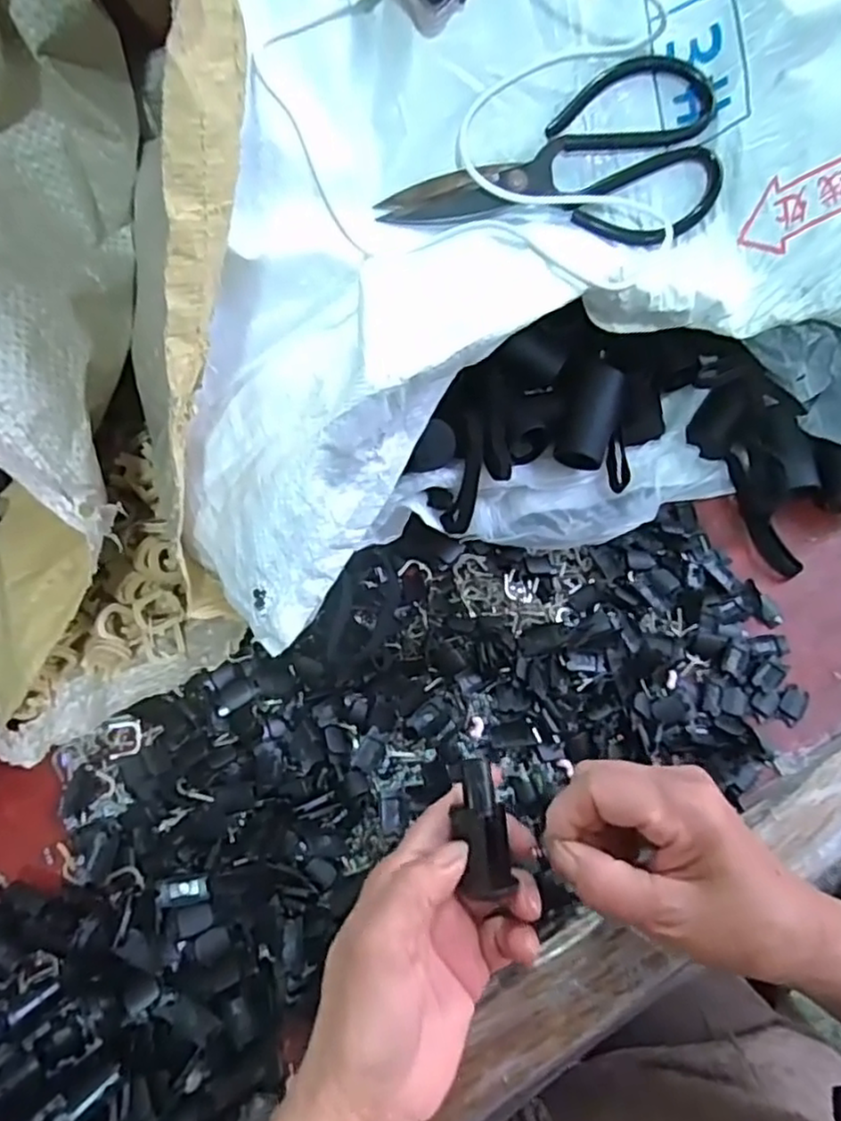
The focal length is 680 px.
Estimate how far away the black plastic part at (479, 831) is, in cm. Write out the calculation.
Opposite edges: (471, 757), (490, 904)
Real span across the view ≈ 6.1 cm
Span in pixels = √((490 − 471)² + (904 − 757)²) = 148 px
Distance from the camera = focal length × real span / span in pixels = 680 × 6.1 / 148 = 28.0 cm
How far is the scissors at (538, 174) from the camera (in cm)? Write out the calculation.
Opposite edges: (397, 225), (682, 59)
Real span across the view ≈ 20.0 cm
Span in pixels = √((682 − 397)² + (225 − 59)²) = 330 px
Distance from the camera = focal length × real span / span in pixels = 680 × 20.0 / 330 = 41.2 cm
